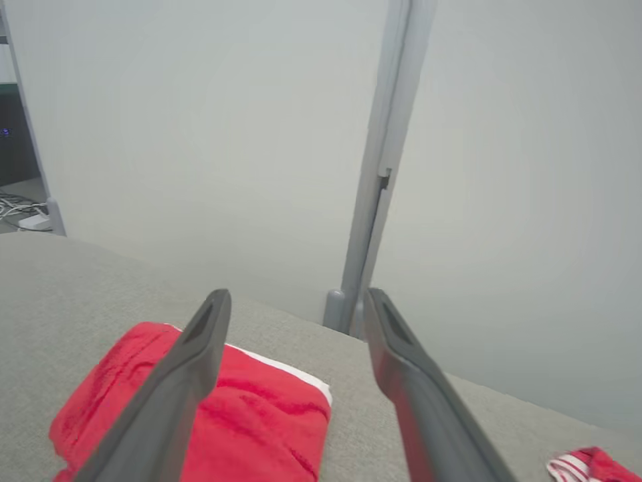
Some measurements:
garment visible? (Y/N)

Y

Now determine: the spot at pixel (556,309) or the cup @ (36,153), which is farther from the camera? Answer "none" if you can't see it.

none

